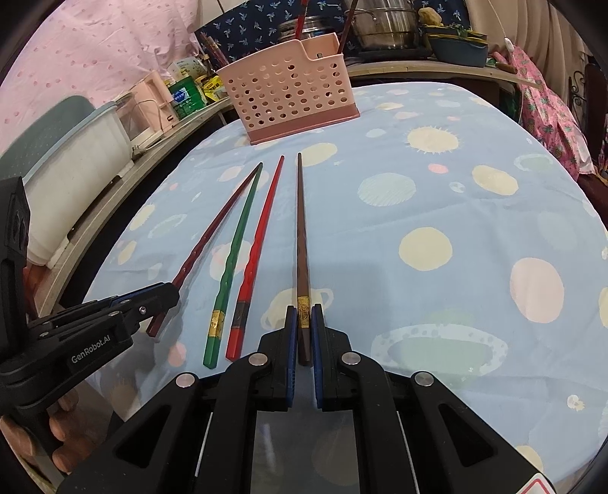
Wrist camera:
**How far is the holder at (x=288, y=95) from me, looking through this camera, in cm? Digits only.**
29.0

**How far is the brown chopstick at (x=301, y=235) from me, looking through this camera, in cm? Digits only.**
17.4

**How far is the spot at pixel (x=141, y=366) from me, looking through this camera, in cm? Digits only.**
14.3

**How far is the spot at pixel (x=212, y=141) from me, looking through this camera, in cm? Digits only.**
48.6

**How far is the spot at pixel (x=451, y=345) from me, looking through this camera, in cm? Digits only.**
9.5

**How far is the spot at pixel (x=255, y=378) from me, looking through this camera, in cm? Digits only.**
7.1

